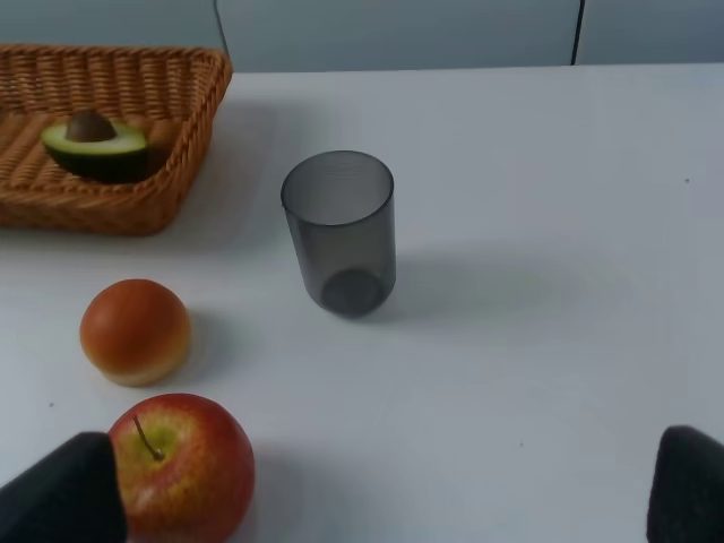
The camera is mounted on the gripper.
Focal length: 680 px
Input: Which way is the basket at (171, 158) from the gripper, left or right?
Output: left
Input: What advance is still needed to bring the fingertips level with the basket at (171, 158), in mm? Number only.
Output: 386
